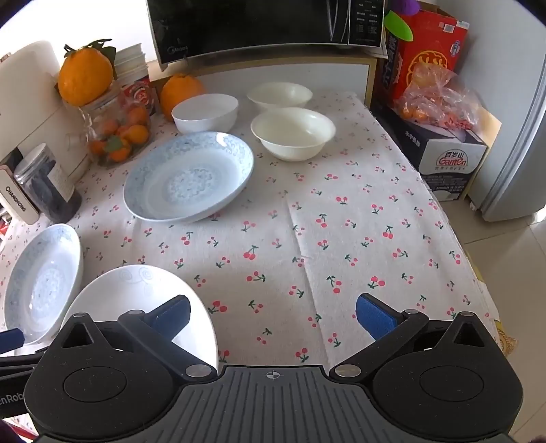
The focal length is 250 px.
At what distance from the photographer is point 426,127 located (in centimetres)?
51.5

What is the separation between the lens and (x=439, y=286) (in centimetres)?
20.4

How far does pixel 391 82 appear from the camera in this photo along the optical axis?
55.7cm

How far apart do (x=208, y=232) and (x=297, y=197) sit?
104 millimetres

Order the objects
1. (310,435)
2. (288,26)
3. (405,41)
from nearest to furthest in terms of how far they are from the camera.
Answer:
1. (310,435)
2. (288,26)
3. (405,41)

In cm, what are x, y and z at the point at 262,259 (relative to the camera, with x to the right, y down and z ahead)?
(-1.0, 2.3, 23.7)

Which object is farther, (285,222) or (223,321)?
(285,222)

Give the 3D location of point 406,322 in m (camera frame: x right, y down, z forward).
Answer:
(0.047, 0.031, 0.077)

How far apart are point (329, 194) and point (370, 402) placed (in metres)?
0.26

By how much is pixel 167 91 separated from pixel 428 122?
1.954 feet

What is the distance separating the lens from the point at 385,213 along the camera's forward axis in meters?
0.26

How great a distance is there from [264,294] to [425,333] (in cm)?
15.5

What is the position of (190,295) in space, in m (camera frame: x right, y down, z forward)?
(-0.065, 0.048, 0.188)

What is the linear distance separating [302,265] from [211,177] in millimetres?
160

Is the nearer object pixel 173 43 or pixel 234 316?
pixel 234 316

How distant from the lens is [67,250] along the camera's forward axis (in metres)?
0.24

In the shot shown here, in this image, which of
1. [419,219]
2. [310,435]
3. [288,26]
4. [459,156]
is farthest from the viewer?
[459,156]

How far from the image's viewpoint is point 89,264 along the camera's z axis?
23.9 cm

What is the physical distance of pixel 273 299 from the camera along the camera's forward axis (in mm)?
211

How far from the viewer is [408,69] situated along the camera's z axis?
0.49m

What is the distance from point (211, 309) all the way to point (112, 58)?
41.2 centimetres

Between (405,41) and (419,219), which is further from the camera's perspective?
(405,41)

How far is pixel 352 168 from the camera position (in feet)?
1.02
